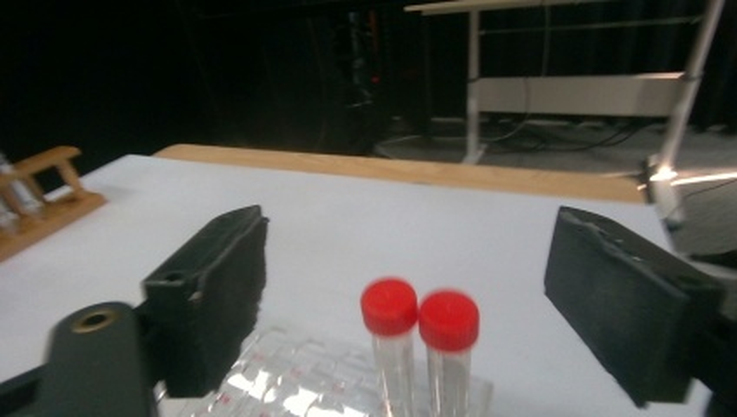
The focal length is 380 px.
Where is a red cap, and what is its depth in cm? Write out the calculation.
Pixel: (390, 297)
Opposite edges: (388, 278), (388, 334)
Span in the image = 334 - 278 = 56 px
True span ≈ 2.0 cm
Depth = focal length * true span / span in the image = 380 * 2.0 / 56 = 13.6 cm
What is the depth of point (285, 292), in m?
0.33
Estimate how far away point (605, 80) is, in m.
1.42
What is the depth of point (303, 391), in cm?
17.4
